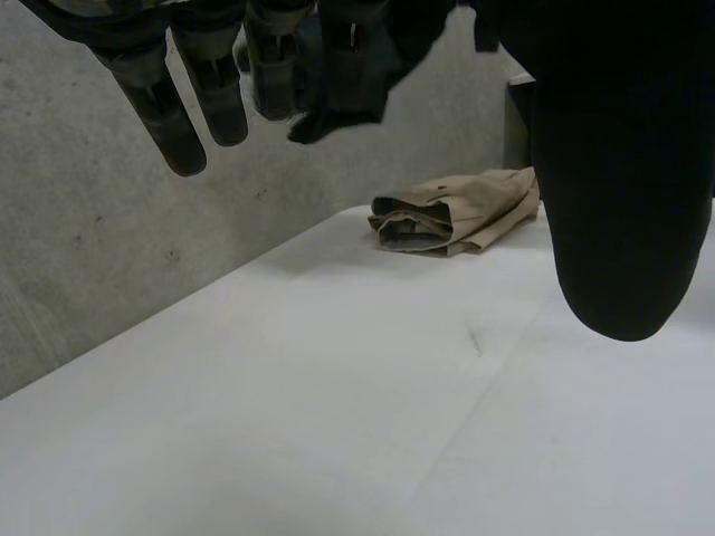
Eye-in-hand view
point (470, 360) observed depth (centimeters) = 39.7
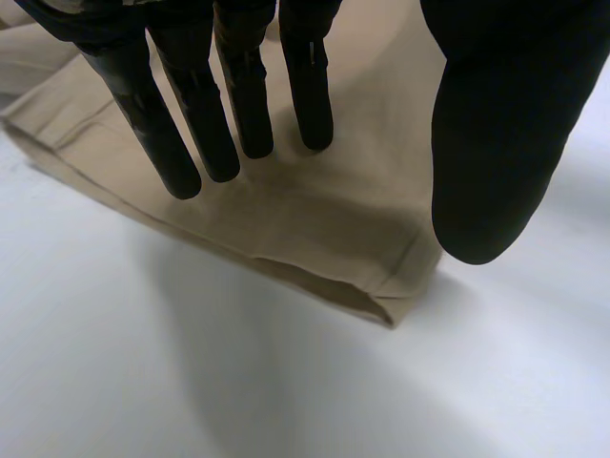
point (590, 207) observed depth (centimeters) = 14.3
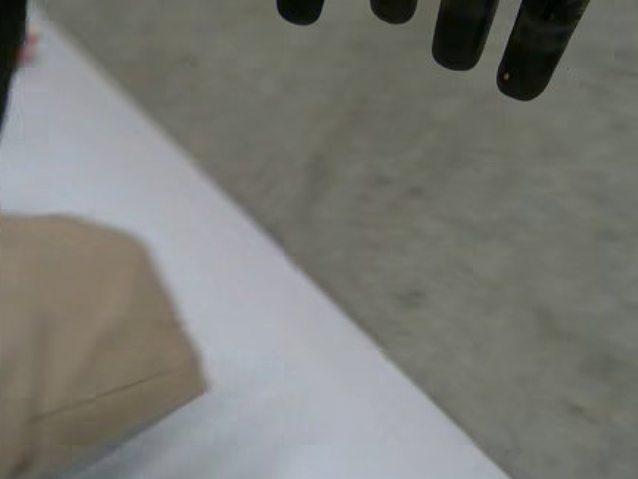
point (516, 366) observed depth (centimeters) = 64.4
